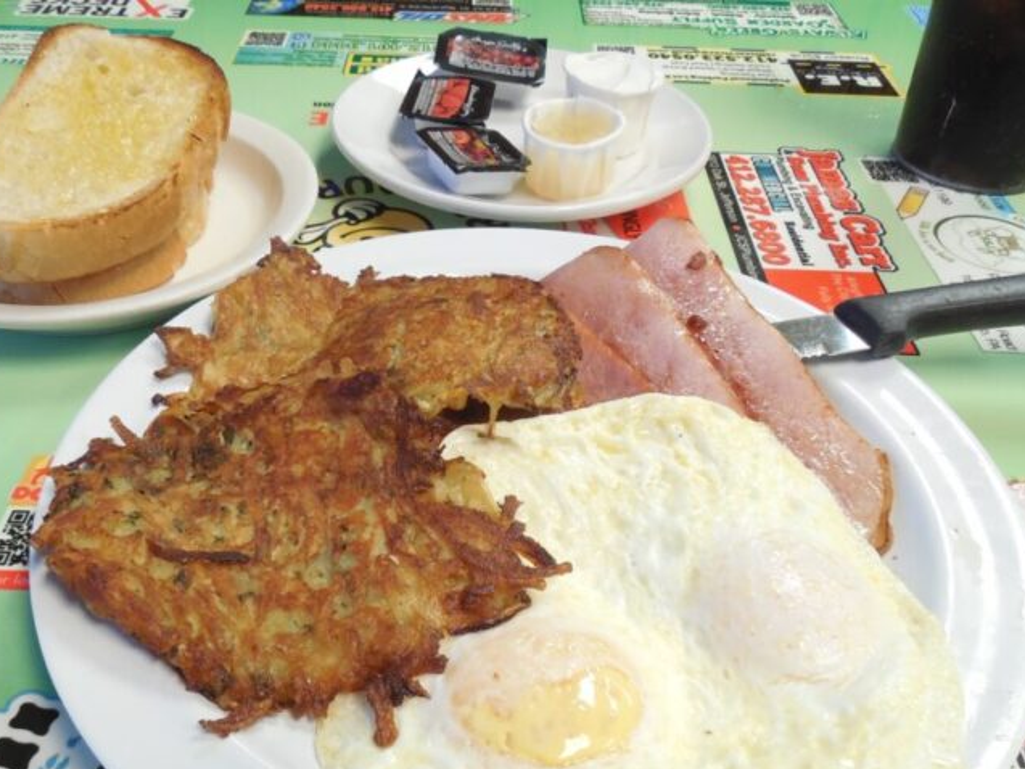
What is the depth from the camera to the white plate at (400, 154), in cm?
42.4
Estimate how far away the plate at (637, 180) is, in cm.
42.4
